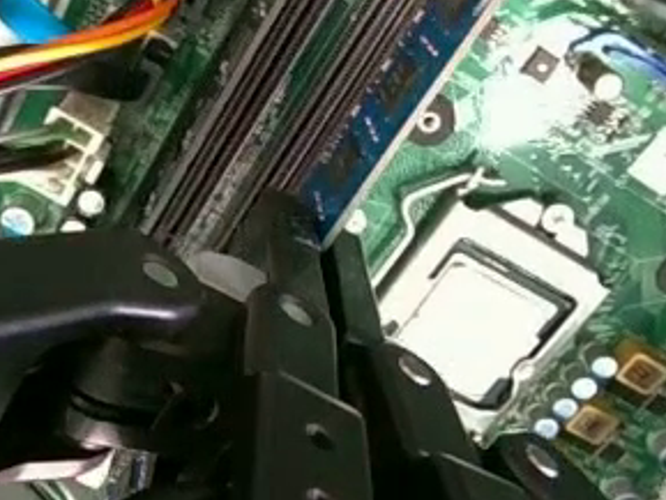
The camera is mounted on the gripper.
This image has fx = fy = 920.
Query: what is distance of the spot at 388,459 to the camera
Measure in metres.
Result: about 0.112 metres
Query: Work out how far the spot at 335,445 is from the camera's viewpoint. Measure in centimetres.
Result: about 9.6 centimetres
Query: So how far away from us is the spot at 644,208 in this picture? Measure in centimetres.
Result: about 22.2 centimetres
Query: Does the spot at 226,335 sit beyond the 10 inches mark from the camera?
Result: no
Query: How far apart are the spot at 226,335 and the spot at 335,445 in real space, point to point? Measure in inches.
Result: about 1.2 inches
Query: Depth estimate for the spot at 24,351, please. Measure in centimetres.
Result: about 9.5 centimetres
